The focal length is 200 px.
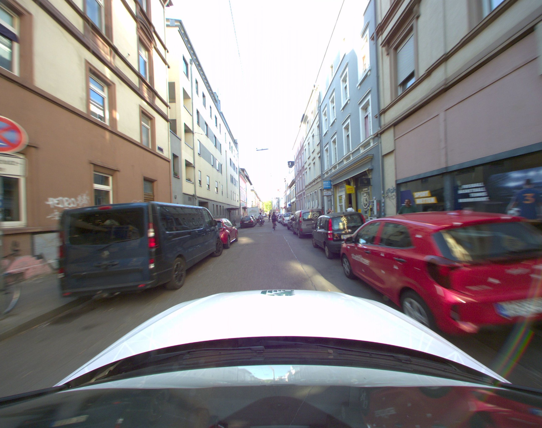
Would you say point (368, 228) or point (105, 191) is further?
point (105, 191)

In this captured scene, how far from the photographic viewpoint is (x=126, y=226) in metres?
4.25

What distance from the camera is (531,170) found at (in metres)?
4.24

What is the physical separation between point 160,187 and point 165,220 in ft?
29.3

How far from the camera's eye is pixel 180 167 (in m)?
14.8

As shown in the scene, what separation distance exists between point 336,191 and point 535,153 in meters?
12.5

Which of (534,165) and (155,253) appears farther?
(534,165)

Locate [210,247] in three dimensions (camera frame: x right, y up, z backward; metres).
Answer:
(-2.23, -1.19, -7.00)

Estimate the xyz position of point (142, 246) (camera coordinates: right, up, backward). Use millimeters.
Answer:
(-2483, -633, -3818)

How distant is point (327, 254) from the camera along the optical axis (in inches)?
276

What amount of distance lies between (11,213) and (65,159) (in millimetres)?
1930

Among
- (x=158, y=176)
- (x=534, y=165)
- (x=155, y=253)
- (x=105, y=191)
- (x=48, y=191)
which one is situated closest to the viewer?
(x=155, y=253)

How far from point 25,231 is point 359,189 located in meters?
14.3

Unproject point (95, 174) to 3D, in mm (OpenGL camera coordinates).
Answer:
(-6672, 1424, -7565)

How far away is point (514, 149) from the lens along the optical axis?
4.44m

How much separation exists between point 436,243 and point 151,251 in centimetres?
438

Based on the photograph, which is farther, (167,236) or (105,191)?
(105,191)

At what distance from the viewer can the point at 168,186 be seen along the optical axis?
12759 millimetres

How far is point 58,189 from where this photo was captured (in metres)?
6.07

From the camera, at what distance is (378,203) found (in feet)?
32.5

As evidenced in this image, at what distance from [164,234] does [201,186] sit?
1602 centimetres

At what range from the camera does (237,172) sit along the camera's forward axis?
43.2m

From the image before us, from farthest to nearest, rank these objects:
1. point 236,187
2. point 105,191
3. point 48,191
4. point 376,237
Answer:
point 236,187, point 105,191, point 48,191, point 376,237
